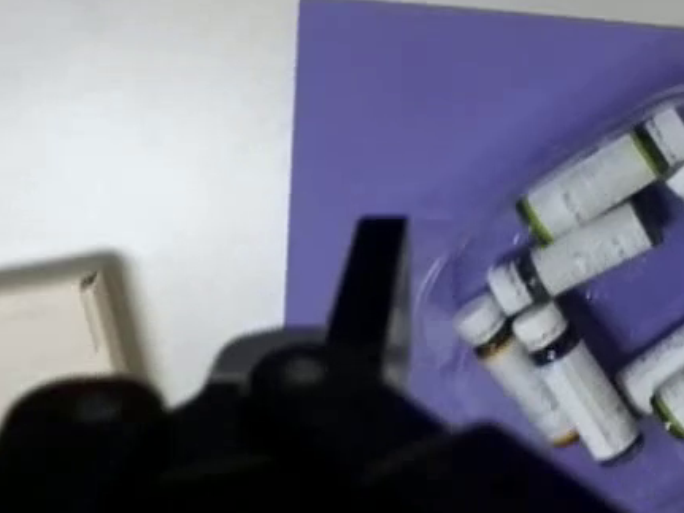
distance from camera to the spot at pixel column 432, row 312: 21.7 inches
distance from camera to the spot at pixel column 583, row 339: 21.2 inches
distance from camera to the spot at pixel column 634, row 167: 19.0 inches
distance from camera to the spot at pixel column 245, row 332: 22.4 inches
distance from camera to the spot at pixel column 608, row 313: 21.0 inches
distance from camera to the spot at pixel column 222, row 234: 21.7 inches
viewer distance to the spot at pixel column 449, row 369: 21.9 inches
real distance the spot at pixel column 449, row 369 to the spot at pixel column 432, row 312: 1.2 inches
